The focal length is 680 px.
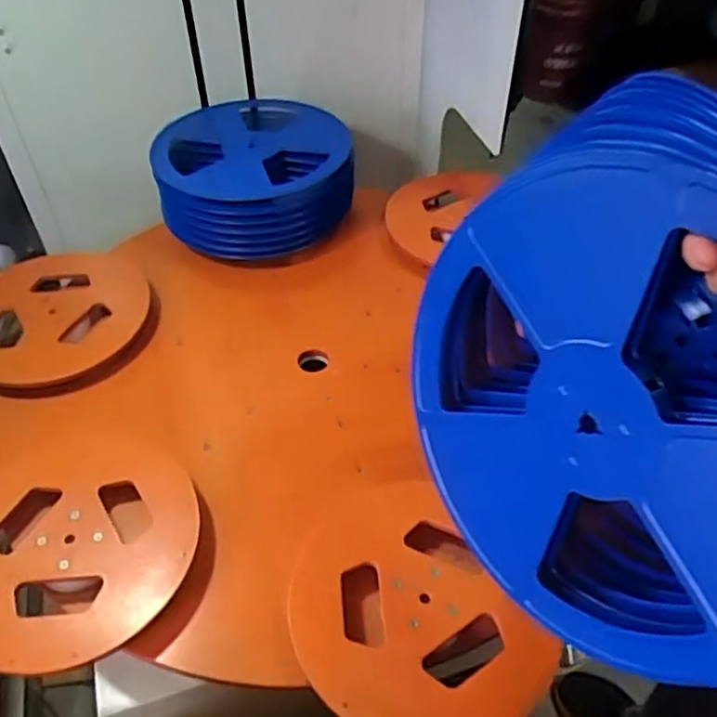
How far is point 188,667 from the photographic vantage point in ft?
2.240

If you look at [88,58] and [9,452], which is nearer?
[9,452]

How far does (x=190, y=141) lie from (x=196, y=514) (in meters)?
0.621

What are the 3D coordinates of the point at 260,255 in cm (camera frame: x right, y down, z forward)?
(-16.0, -16.7, 110.4)

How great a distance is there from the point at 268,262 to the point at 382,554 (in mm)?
563

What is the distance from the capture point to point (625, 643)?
1.436 ft

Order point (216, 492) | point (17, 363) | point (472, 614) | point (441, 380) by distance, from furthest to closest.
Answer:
point (17, 363) → point (216, 492) → point (472, 614) → point (441, 380)

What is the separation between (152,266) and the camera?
3.435 feet

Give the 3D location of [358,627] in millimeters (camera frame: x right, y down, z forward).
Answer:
(0, 268, 676)

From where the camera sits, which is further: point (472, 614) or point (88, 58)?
point (88, 58)

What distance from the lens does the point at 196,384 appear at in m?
0.932

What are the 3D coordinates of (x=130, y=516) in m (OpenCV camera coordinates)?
(-0.257, 0.178, 0.763)

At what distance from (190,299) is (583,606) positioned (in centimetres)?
76.2

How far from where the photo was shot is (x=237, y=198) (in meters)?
1.001

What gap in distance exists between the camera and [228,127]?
1.137 meters

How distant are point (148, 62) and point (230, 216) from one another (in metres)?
0.316

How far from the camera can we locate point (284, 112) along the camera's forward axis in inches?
46.64

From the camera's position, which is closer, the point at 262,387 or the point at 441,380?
the point at 441,380

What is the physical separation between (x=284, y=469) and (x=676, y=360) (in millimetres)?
514

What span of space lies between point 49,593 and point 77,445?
18.3cm

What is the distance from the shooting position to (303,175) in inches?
42.11

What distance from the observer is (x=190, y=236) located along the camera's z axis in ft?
3.458

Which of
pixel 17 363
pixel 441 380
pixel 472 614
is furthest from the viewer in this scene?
pixel 17 363
